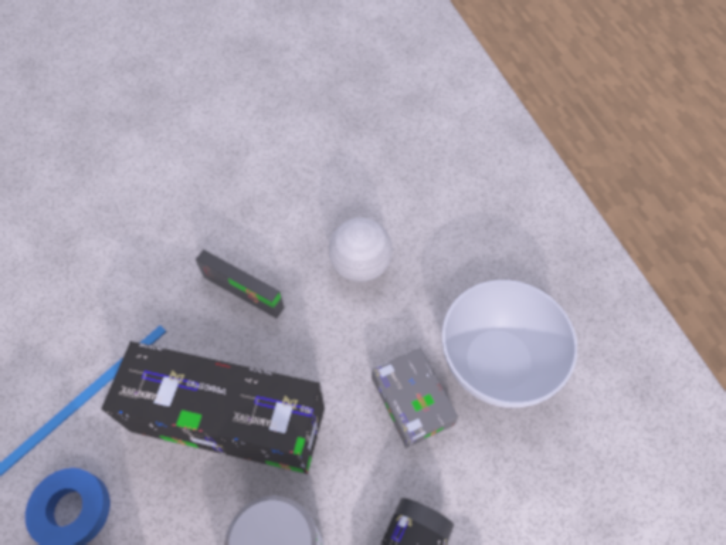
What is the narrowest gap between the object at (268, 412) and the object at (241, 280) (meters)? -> 0.080
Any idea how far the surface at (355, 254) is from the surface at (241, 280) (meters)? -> 0.117
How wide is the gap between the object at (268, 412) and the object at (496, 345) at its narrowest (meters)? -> 0.118
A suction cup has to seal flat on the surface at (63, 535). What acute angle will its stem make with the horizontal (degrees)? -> 90
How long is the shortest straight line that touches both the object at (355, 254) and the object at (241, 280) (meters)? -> 0.062
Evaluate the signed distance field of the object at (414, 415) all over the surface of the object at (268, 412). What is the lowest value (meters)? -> 0.053
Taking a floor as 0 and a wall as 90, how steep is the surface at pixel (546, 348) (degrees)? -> 52
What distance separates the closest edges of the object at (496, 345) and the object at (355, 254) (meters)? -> 0.082
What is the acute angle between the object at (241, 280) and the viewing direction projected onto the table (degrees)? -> 59
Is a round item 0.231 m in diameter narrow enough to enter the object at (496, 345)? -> Nope
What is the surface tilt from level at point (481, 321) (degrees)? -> 48
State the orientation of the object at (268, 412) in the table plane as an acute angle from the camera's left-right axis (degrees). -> 13
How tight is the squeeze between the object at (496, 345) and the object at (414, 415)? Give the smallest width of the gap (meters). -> 0.015
